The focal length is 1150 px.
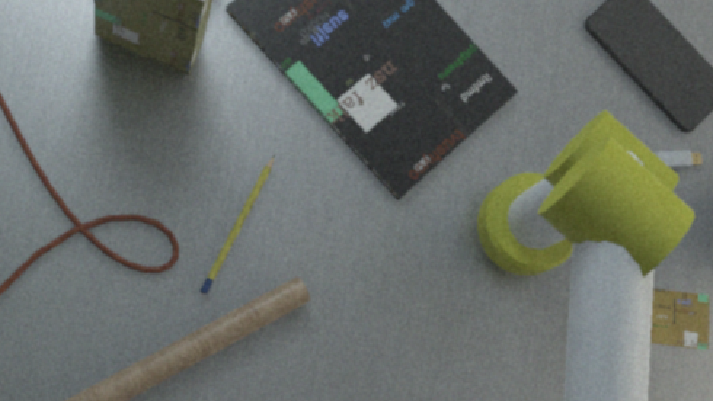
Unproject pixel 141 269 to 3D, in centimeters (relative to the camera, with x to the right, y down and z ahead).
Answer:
(-18.7, 6.0, 100.7)

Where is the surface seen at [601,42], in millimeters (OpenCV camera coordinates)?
(244, -157, 1154)

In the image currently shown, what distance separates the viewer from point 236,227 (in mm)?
1033

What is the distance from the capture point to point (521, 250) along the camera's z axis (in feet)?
3.461

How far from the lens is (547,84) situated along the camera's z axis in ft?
3.735

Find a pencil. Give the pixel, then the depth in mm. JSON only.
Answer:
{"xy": [236, 227], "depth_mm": 1033}

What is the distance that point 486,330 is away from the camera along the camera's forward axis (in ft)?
3.501

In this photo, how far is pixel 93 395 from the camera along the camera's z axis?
0.956m

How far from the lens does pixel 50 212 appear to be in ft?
3.307

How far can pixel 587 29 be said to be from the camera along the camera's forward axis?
115.8 centimetres

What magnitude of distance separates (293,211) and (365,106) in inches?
4.78

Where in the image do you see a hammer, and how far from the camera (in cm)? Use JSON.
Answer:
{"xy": [106, 394], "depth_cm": 95.8}

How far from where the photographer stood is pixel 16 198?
100.5 centimetres

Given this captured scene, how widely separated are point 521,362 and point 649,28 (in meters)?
0.368

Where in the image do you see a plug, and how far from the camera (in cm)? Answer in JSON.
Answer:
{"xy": [680, 159], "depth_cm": 114.2}
